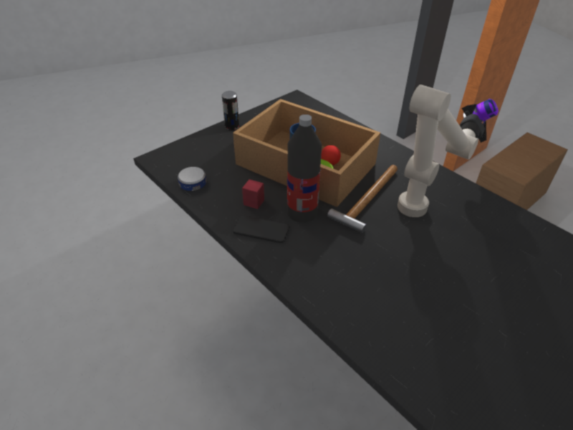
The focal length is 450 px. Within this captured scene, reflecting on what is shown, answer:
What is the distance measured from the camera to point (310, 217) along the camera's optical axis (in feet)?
4.174

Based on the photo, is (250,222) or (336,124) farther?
(336,124)

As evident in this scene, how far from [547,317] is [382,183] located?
1.855ft

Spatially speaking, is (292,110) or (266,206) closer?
(266,206)

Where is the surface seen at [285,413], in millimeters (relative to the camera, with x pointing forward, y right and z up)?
(1581, -4, -697)

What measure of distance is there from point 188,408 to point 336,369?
1.828ft

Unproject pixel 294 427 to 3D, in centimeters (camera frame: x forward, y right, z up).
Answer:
(154.7, 2.6, -72.9)

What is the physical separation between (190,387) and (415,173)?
1.110m

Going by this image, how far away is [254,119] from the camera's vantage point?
1.462 meters

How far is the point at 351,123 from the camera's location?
1.443 m

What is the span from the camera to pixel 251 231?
1.240m

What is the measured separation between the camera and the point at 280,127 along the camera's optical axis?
5.286ft

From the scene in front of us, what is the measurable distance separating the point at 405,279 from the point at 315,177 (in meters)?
0.345

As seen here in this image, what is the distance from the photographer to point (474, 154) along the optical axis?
2.705m

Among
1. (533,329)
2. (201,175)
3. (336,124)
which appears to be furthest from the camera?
(336,124)

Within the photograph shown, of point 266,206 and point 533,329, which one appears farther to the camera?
point 266,206

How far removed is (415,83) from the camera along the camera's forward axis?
260.7cm

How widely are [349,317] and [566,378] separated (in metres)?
0.458

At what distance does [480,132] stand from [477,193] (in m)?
0.197

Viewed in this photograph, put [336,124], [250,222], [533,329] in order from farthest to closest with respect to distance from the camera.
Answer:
[336,124]
[250,222]
[533,329]

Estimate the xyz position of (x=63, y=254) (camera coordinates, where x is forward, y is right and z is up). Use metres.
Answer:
(2.138, -1.058, -0.185)

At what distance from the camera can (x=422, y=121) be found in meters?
1.058

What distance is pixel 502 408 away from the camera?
88.6 cm
